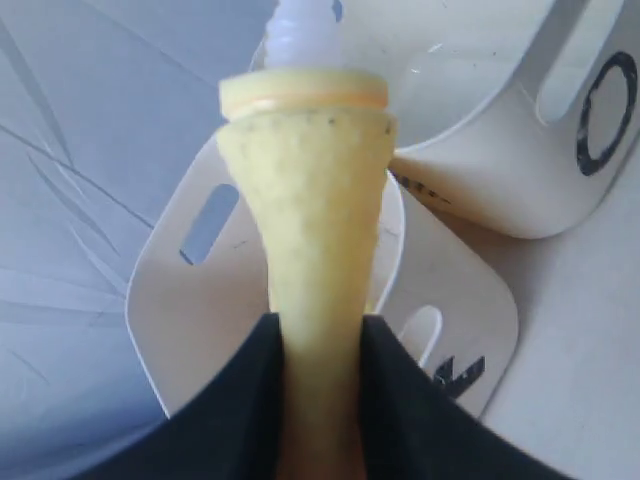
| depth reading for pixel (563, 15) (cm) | 21 |
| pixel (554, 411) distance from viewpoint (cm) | 28 |
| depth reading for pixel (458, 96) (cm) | 43 |
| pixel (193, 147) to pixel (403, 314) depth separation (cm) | 33 |
